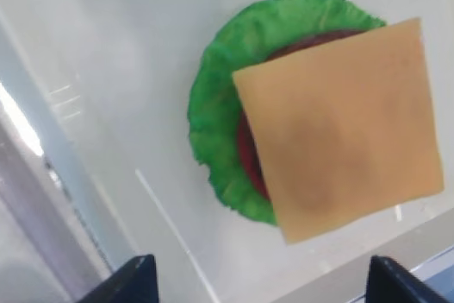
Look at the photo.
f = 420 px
Relative to the camera, the pale yellow-orange cheese slice sits at a depth of 7.2 inches.
To center the pale yellow-orange cheese slice on the tool axis, the gripper moves 1.4 inches to the right and 1.1 inches up.
